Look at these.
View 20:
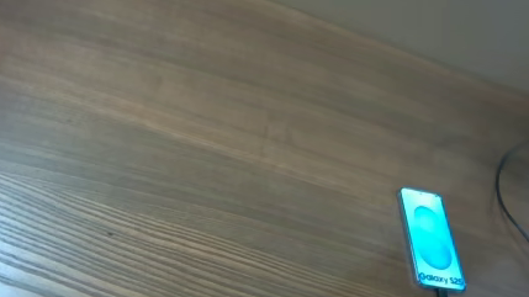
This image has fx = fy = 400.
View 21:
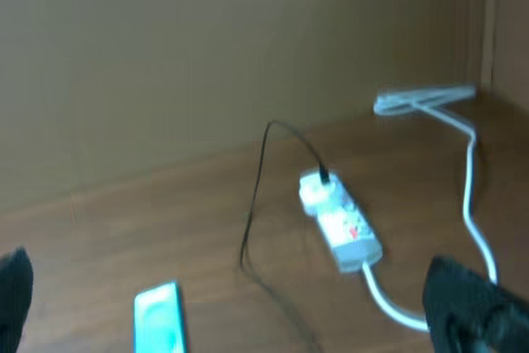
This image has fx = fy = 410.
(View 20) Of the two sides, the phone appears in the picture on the right.
